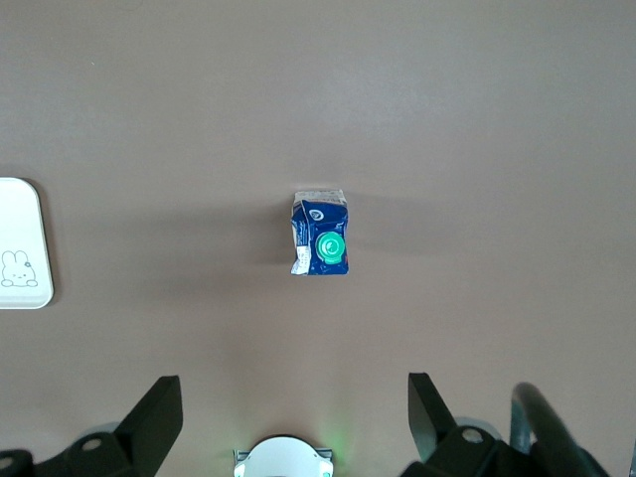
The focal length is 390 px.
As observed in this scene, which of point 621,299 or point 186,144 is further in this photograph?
point 621,299

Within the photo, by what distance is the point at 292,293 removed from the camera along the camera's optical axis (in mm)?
657

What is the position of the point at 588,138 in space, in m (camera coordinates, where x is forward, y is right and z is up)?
(0.598, 0.422, 0.160)

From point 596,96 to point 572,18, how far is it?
12.1cm

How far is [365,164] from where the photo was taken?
1.988ft

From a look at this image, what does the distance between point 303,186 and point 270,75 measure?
17.3 centimetres

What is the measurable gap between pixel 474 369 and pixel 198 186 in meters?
0.579

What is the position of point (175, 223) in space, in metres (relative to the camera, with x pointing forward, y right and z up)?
(0.626, -0.236, 0.028)

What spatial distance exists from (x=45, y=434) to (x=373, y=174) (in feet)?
2.547

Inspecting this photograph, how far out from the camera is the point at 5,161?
60.0 centimetres

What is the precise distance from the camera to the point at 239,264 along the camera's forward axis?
64.4 centimetres

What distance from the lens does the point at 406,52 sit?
0.567 meters

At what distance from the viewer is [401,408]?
2.343 feet

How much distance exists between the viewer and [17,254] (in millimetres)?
632

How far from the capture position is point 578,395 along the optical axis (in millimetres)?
710

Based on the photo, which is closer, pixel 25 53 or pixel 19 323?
pixel 25 53

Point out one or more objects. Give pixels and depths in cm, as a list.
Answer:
- milk carton (320,238): 43.1 cm
